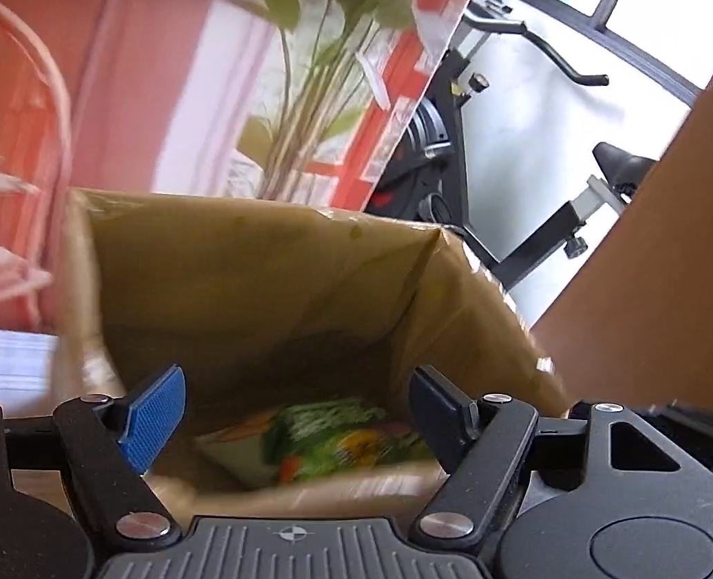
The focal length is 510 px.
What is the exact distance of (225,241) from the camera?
336 mm

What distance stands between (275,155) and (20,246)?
34.2 cm

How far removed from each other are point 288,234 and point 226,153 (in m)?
0.292

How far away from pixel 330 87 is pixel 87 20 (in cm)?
33.2

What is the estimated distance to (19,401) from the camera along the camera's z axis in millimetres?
343

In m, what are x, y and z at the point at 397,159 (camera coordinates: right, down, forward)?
(0.125, -0.382, 1.481)

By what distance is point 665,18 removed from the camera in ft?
3.915

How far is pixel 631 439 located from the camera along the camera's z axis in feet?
0.288

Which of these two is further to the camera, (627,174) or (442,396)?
(627,174)

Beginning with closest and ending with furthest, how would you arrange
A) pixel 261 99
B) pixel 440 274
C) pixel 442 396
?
pixel 442 396 → pixel 440 274 → pixel 261 99

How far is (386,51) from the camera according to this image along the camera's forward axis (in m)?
0.637

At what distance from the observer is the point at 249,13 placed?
1.529 feet

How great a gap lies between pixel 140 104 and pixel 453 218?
1.005 m

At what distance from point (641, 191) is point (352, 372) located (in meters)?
0.475

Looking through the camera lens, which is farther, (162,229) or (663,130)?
(663,130)

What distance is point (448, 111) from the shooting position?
1.375 metres

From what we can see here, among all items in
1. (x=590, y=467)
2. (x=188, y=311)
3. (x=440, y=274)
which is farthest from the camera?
(x=440, y=274)

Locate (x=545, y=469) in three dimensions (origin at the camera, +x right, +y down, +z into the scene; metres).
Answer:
(0.039, 0.037, 0.095)

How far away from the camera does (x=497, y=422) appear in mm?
95

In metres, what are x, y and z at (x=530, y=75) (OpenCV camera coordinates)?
(0.559, -0.651, 1.439)

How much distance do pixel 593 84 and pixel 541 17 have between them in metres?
0.370

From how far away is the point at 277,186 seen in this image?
698mm
